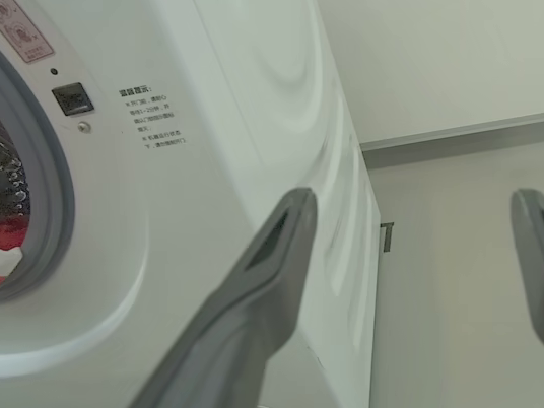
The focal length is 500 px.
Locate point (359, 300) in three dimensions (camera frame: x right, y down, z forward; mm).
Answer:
(112, 126, 642)

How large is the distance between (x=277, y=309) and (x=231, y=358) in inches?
0.58

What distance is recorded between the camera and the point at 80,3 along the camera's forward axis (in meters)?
0.33

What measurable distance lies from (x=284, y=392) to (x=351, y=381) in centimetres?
8.3

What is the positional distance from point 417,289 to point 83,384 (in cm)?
45.7

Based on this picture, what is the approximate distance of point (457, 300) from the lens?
703 mm

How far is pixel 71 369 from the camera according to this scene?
530mm

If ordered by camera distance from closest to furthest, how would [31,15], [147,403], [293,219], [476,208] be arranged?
[147,403]
[293,219]
[31,15]
[476,208]

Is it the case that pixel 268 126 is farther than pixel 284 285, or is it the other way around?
pixel 268 126

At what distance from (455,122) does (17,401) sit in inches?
31.45

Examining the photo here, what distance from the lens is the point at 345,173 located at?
2.300ft

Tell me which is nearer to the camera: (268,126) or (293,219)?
(293,219)

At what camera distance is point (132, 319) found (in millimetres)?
476

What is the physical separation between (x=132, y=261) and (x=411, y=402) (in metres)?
0.38

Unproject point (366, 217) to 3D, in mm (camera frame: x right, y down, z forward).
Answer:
(149, 21, 789)

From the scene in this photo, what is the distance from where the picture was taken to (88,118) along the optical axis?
392mm

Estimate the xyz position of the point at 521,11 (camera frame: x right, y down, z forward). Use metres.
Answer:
(0.431, -0.343, 0.800)

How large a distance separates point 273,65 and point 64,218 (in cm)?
22.6

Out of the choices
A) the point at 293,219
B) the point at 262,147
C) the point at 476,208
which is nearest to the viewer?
the point at 293,219

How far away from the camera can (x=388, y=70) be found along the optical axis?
0.91 m

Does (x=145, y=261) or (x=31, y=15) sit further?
(x=145, y=261)

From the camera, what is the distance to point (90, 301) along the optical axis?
50.0 centimetres

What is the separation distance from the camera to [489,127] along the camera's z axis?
3.047ft
